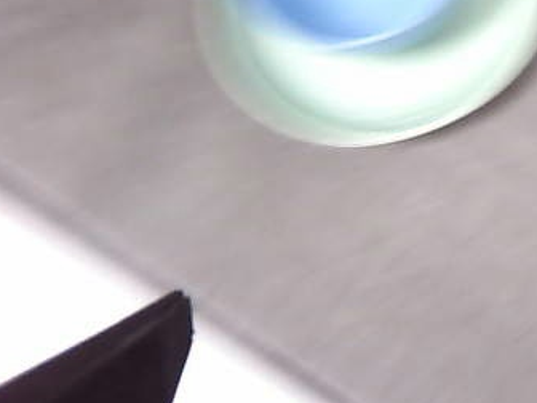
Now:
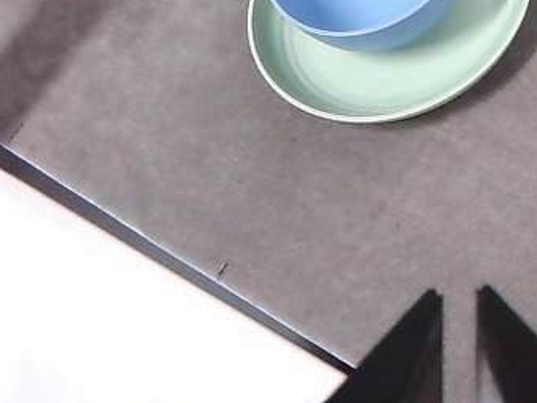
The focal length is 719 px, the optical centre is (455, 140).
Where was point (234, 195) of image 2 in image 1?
[210, 217]
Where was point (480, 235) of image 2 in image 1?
[492, 276]
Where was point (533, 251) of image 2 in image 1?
out of view
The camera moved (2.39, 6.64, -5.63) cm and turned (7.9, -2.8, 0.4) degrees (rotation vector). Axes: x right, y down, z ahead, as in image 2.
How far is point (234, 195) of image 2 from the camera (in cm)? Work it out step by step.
Same point in image 1: (210, 217)
Lens distortion: small
Without the rotation = (210, 217) rotated by (-7.9, 2.8, -0.4) degrees = (244, 319)
Disparity in y = 319 − 195 = 124 px
Pixels from centre = 319 − 140 = 179 px
Depth = (focal length × move down − pixels from centre × move ahead) ÷ disparity = (719 × 6.64 − 179 × (-5.63)) ÷ 124 = (4774.16 − (-1007.77)) ÷ 124 = 5781.93 ÷ 124 = 46.6 cm
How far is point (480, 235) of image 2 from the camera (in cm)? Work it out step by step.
Same point in image 1: (492, 276)
Lens distortion: small
Without the rotation = (492, 276) rotated by (-7.9, 2.8, -0.4) degrees = (531, 382)
Disparity in y = 382 − 235 = 147 px
Pixels from centre = 382 − 140 = 242 px
Depth = (focal length × move down − pixels from centre × move ahead) ÷ disparity = (719 × 6.64 − 242 × (-5.63)) ÷ 147 = (4774.16 − (-1362.46)) ÷ 147 = 6136.62 ÷ 147 = 41.7 cm
